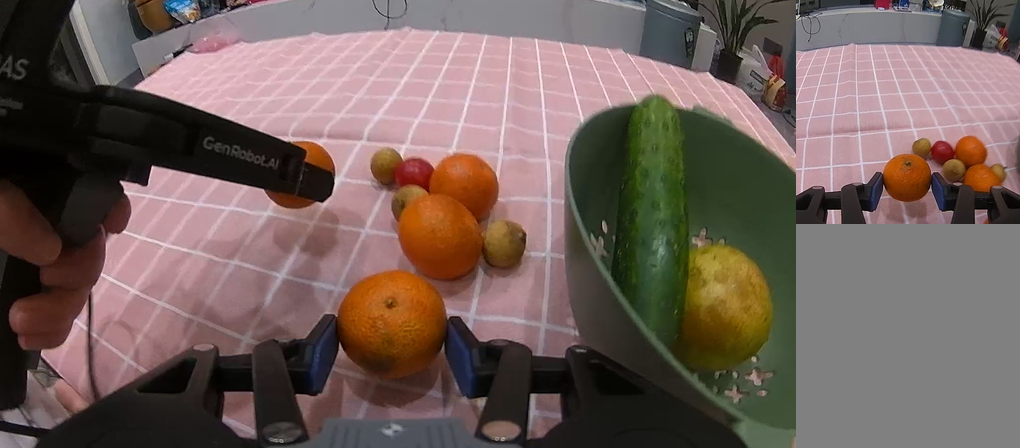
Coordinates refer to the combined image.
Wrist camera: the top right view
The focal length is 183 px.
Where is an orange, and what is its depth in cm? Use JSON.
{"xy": [907, 177], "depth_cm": 13.5}
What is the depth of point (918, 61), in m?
0.42
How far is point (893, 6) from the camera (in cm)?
140.6
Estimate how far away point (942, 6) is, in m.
1.46
